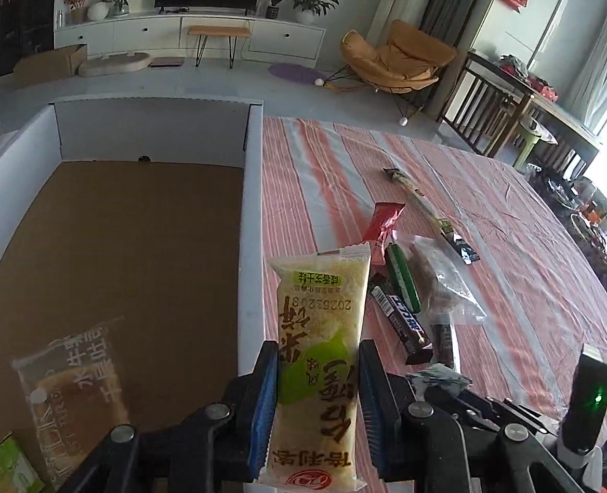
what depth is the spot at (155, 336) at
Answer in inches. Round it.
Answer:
10 in.
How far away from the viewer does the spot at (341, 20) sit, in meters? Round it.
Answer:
2.29 m.
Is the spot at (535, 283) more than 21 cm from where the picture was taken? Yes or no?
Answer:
Yes.
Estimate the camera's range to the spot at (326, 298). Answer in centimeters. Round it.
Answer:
12 cm.
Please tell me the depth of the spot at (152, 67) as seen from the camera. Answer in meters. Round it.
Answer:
1.98 m.
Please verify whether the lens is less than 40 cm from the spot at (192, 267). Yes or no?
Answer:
Yes.
